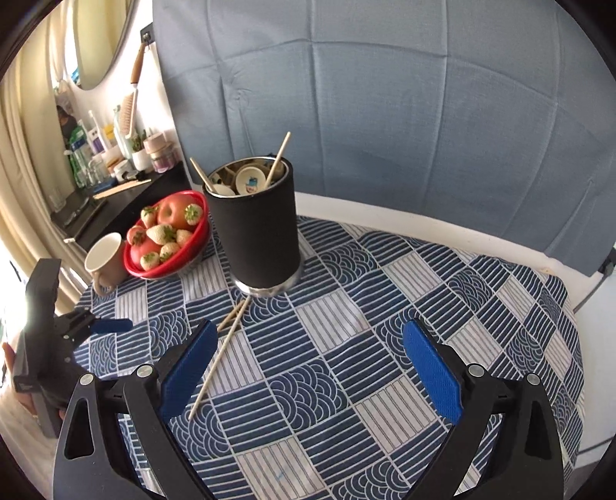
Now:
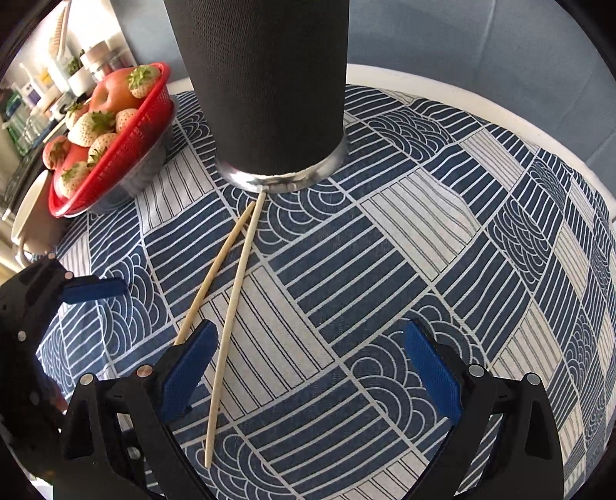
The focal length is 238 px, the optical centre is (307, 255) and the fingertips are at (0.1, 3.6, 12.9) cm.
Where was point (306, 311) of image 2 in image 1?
[256, 355]
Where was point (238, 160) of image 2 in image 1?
[239, 276]
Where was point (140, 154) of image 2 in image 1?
[189, 259]
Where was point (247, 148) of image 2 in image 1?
[244, 271]
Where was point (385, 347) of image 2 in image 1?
[288, 378]
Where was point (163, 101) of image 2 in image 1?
[204, 231]
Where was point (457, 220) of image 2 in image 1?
[351, 322]
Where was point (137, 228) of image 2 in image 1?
[181, 297]
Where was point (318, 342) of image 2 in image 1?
[258, 369]
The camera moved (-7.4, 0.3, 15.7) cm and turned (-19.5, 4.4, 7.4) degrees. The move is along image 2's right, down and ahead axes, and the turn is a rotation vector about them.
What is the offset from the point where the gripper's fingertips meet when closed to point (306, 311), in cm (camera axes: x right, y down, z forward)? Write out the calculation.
Same point in image 1: (256, 355)
Lens distortion: too large to triangulate
Depth by eye ~ 13.3 cm
Right of the camera = (x - centre x) * depth / focal length = (306 - 307) * 13.3 / 238 = -0.1 cm
Down from the camera = (y - centre y) * depth / focal length = (311 - 255) * 13.3 / 238 = 3.1 cm
Offset = (right, down, depth) - fingertips = (-0.1, 3.1, 13.3) - (0.1, 3.6, 12.9) = (-0.2, -0.5, 0.4) cm
Would the fingertips close on that exact spot? yes
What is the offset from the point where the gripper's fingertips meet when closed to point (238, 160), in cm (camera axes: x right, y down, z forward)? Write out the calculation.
Same point in image 1: (239, 276)
Lens distortion: too large to triangulate
Depth by eye ~ 15.4 cm
Right of the camera ~ -4.9 cm
Down from the camera ~ -6.7 cm
Offset = (right, down, depth) - fingertips = (-4.9, -6.7, 15.4) - (0.1, 3.6, 12.9) = (-5.0, -10.3, 2.5) cm
Would the fingertips close on that exact spot? no
